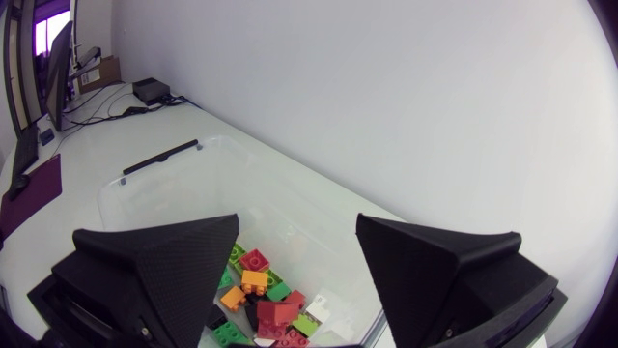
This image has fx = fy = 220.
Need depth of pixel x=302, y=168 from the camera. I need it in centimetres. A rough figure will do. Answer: About 55cm.
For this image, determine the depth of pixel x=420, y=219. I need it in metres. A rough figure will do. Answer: About 0.44m.
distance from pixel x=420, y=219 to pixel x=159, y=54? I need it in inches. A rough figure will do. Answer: About 47in.
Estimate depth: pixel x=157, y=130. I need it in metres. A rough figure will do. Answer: About 0.59m.
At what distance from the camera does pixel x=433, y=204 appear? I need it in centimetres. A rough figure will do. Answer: About 41cm.
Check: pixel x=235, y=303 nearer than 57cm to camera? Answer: Yes.
